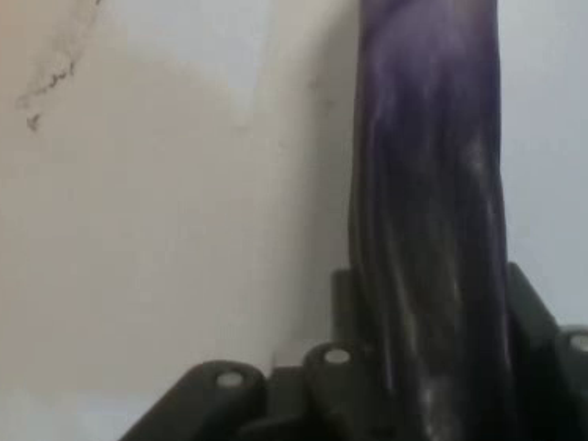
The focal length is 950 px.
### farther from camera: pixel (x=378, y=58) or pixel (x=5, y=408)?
pixel (x=5, y=408)

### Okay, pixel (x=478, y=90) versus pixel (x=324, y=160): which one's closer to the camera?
pixel (x=478, y=90)

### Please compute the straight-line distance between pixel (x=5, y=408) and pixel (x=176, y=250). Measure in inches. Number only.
2.2

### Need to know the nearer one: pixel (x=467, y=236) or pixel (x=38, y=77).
pixel (x=467, y=236)

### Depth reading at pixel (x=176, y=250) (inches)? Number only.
9.3

